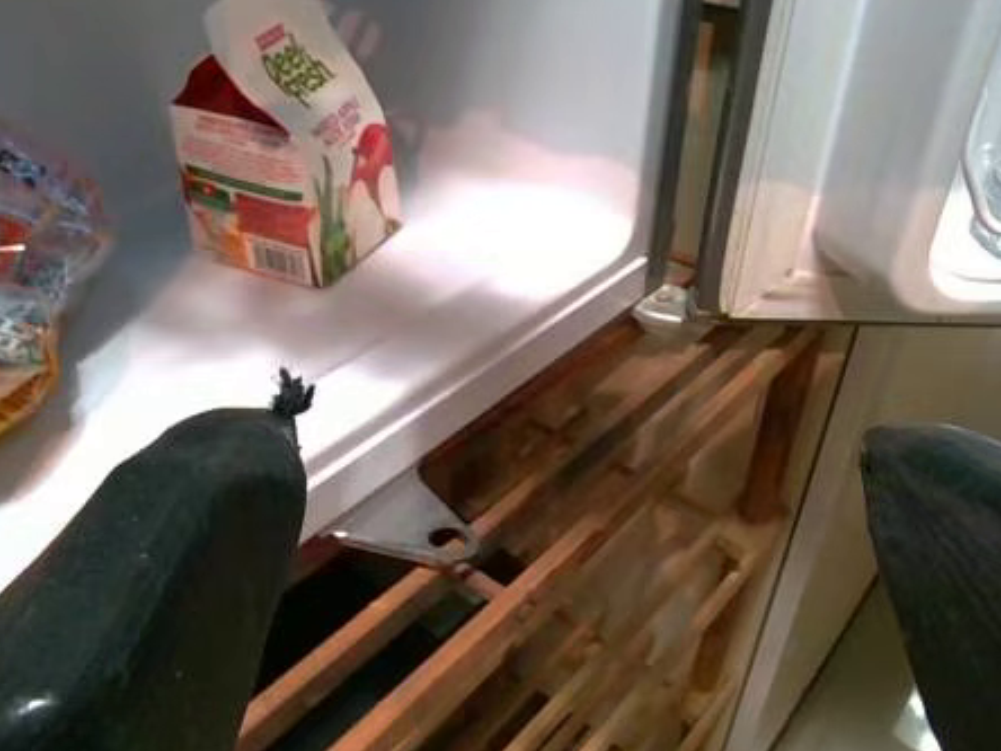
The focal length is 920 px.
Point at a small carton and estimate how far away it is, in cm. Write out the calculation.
Location: (280, 134)
Edges: (207, 12), (339, 279)
Size in the image = √((339 - 207)² + (279 - 12)²) = 298 px
Actual size ≈ 11.2 cm
Depth = focal length · actual size / size in the image = 920 · 11.2 / 298 = 34.6 cm
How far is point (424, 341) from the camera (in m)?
0.351
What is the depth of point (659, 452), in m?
0.380
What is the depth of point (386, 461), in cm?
32.0
